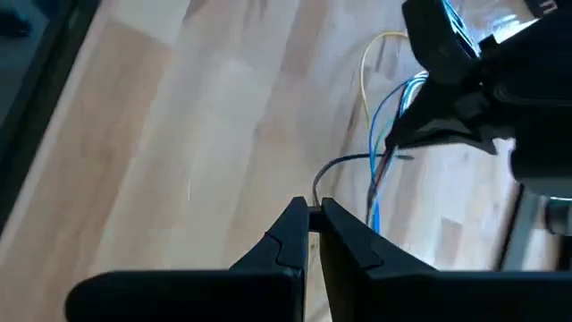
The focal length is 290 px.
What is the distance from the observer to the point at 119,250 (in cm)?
19.8

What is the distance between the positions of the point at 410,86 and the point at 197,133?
0.246m

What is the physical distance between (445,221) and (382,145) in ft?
0.457

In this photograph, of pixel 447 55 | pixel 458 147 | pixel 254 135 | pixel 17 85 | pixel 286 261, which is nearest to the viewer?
pixel 286 261

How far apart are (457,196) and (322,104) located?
0.229 meters

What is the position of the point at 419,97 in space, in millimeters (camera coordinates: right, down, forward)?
(109, -53, 237)

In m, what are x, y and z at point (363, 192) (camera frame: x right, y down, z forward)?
(0.079, 0.032, 0.300)

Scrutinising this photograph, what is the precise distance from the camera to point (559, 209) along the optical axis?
18.18 inches

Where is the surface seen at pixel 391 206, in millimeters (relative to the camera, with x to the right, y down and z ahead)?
(115, 48, 318)

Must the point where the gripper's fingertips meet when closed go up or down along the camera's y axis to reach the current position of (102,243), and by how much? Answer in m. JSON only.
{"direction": "down", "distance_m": 0.037}

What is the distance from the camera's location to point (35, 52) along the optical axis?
0.595 ft

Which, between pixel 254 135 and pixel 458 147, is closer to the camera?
pixel 254 135

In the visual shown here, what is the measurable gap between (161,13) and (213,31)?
3.9 cm

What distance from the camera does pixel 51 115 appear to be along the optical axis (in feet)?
0.604

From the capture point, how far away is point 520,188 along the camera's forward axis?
1.435ft

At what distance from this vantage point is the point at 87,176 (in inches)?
7.51

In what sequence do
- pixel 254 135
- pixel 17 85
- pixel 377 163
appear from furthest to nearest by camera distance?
pixel 377 163
pixel 254 135
pixel 17 85

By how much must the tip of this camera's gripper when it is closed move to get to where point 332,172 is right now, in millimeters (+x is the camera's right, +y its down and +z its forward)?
(33, -9, 174)

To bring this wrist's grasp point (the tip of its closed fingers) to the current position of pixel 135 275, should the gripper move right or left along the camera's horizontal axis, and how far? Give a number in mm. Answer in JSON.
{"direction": "left", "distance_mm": 29}

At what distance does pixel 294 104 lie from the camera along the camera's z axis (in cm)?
26.5

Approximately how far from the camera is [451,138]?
0.752 feet

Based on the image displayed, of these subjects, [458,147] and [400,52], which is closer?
[400,52]

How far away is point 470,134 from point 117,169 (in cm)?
25.5

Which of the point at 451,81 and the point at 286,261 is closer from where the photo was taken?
the point at 286,261

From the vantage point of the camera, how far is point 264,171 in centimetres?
25.0

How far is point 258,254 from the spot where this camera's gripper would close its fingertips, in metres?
0.049

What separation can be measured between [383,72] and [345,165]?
0.375ft
